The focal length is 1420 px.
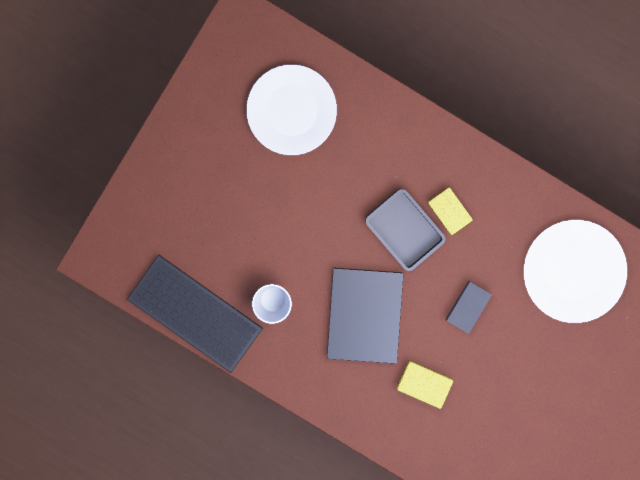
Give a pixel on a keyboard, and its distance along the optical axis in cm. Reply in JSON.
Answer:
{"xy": [194, 313], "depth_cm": 333.2}

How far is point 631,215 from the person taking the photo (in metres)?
3.989

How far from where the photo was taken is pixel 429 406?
11.022ft

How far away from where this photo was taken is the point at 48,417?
13.180 ft

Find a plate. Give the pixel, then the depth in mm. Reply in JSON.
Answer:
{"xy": [575, 271], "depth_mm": 3339}

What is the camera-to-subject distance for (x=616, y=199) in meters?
3.986

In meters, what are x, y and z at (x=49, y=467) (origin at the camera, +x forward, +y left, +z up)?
(4.025, 0.768, -0.646)

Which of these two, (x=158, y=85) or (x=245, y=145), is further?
(x=158, y=85)

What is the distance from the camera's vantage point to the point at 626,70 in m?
3.967

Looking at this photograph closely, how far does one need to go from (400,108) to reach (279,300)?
53.3 cm

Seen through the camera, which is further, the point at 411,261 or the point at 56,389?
the point at 56,389

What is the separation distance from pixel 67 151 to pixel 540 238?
1.410 metres

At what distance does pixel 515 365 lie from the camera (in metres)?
3.355

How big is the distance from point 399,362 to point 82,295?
1081 millimetres

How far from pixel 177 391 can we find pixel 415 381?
94.2cm

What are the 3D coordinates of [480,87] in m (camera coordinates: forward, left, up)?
(3.968, -0.449, 0.427)

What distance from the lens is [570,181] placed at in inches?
156.82

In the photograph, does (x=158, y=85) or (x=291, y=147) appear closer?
(x=291, y=147)

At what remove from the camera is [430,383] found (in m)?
3.317
